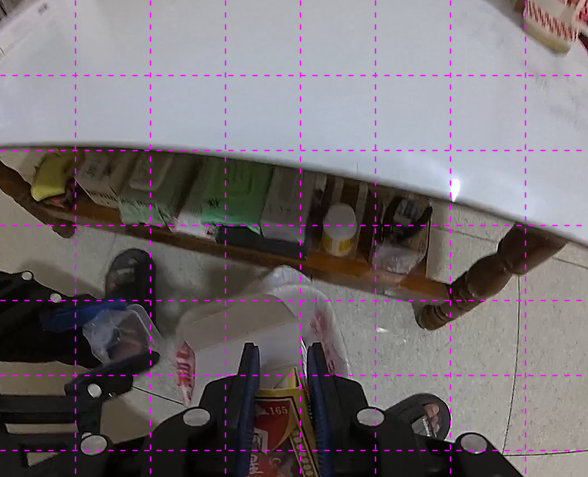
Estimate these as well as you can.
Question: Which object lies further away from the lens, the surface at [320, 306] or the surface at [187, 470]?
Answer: The surface at [320, 306].

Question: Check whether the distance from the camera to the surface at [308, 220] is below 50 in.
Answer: Yes.

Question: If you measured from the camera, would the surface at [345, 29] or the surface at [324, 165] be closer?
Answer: The surface at [324, 165].

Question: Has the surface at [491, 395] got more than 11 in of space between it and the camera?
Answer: Yes.

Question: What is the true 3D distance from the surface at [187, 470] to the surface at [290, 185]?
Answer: 18.7 in.

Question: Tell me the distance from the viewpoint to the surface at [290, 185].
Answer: 20.1 in.

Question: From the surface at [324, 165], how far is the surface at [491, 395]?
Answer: 25.9 in.

